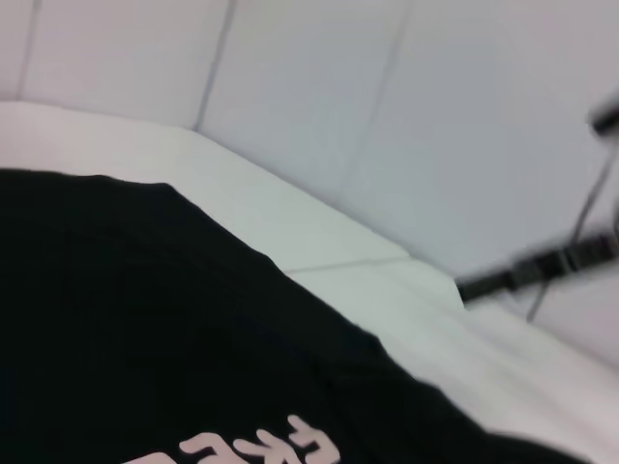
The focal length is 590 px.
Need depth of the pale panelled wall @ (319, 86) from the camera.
The pale panelled wall @ (319, 86) has a depth from the camera of 41.1 in.
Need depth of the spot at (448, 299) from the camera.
The spot at (448, 299) has a depth from the camera of 32.3 in.
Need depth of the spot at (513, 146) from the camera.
The spot at (513, 146) has a depth from the camera of 34.3 in.
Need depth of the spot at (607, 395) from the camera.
The spot at (607, 395) has a depth from the camera of 27.8 in.
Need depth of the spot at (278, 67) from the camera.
The spot at (278, 67) has a depth from the camera of 42.9 in.
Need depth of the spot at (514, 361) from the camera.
The spot at (514, 361) has a depth from the camera of 27.4 in.
